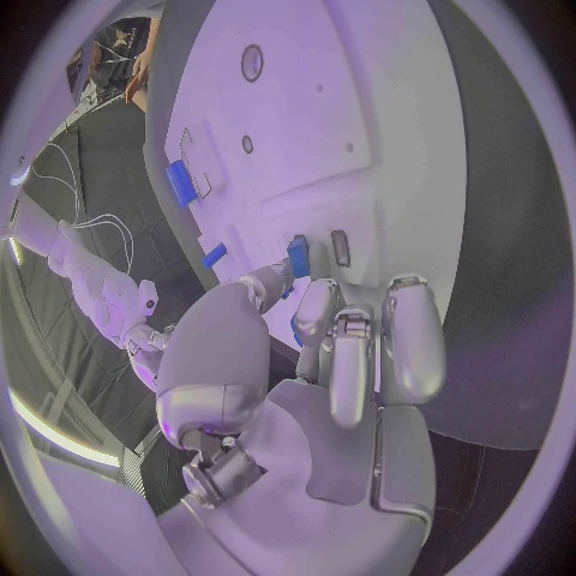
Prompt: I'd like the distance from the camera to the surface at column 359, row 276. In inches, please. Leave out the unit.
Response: 4.5

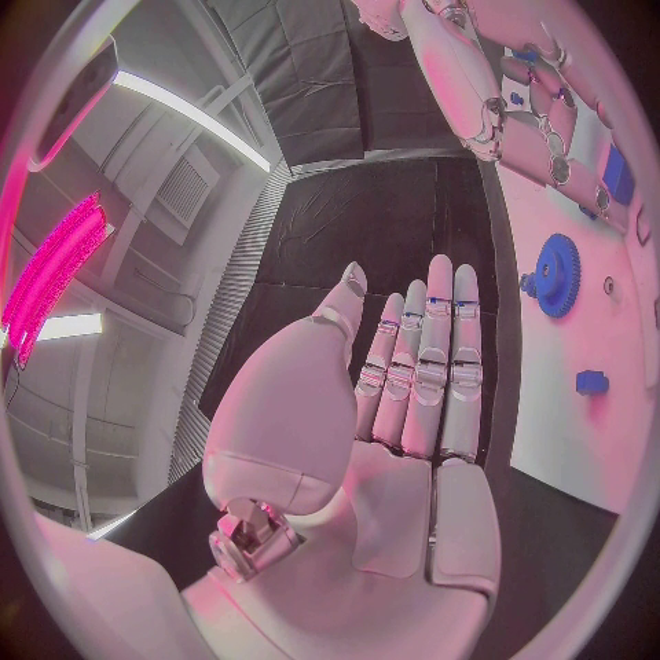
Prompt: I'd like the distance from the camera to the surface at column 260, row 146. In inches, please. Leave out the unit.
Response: 76.5

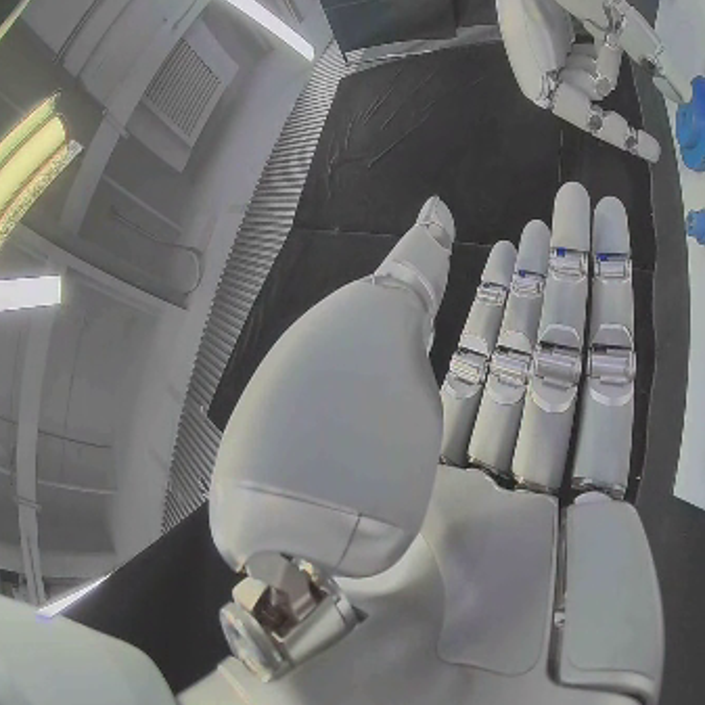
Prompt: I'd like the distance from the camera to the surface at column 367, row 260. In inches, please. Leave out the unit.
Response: 35.6

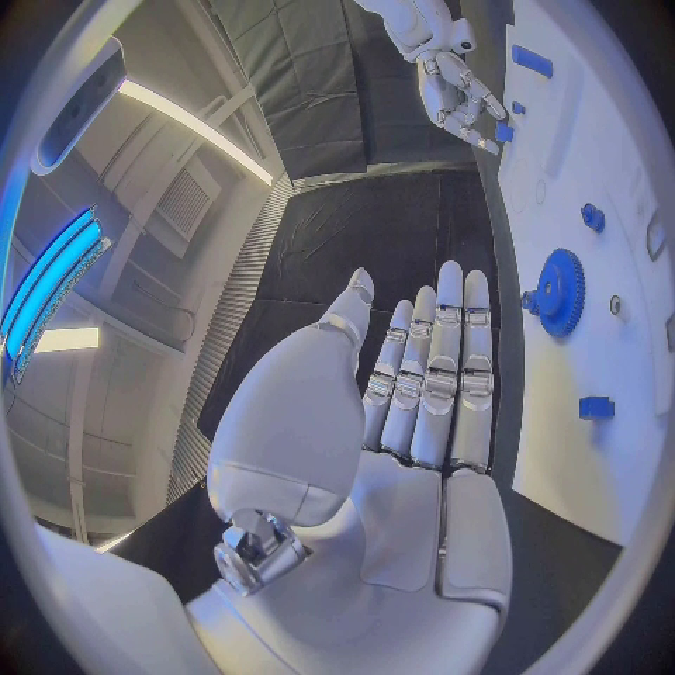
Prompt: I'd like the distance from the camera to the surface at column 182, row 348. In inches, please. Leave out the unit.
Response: 53.5

